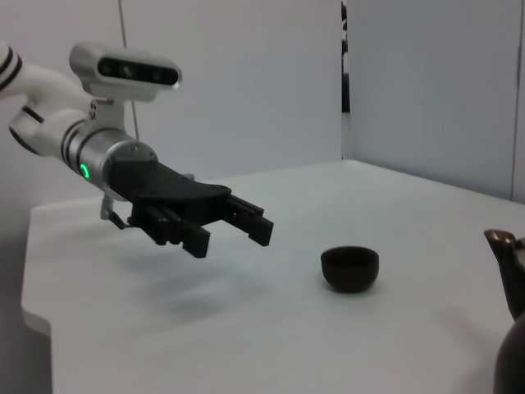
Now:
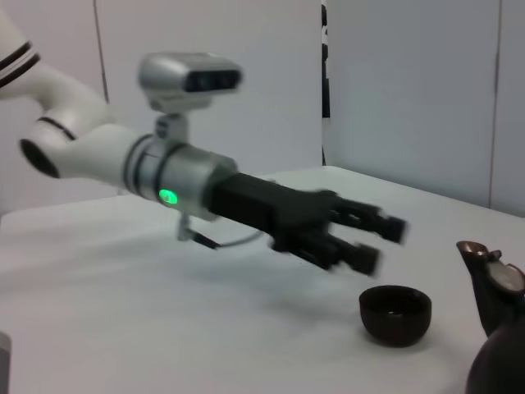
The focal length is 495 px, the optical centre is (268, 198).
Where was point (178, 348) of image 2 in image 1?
[211, 333]
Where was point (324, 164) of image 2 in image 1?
[343, 159]
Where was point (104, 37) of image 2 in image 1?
[130, 35]
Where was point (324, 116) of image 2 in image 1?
[343, 111]
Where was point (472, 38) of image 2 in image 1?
[494, 33]
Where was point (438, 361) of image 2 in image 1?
[464, 346]
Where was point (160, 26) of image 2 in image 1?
[183, 24]
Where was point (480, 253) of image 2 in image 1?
[507, 240]
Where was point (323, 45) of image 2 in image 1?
[343, 42]
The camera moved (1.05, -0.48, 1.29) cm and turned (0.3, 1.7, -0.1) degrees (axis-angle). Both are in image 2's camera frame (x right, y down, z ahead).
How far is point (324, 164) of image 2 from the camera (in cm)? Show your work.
In image 1: (343, 159)
Lens distortion: small
Corrected for the turn = (343, 159) rotated by (-0.3, -1.7, 0.1) degrees = (328, 162)
Disparity in x = 328 - 324 = 4 px, too small to triangulate
Depth ≈ 102.5 cm
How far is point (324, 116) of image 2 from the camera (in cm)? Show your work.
In image 1: (343, 111)
Lens distortion: small
Corrected for the turn = (343, 111) rotated by (-0.3, -1.7, 0.1) degrees = (328, 114)
Disparity in x = 328 - 324 = 4 px, too small to triangulate
Depth ≈ 99.4 cm
